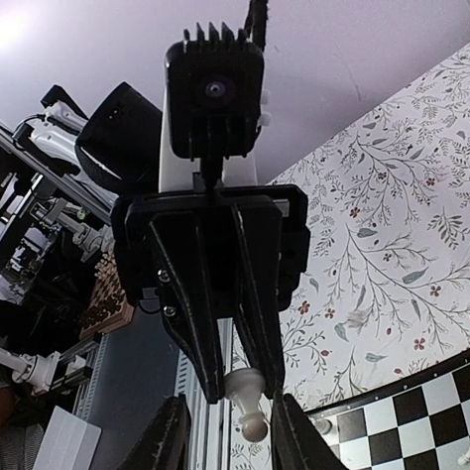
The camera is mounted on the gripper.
How far is the white pawn near 249,411 from where the fingertips are, in mm? Roughly is fine.
Answer: 7 mm.
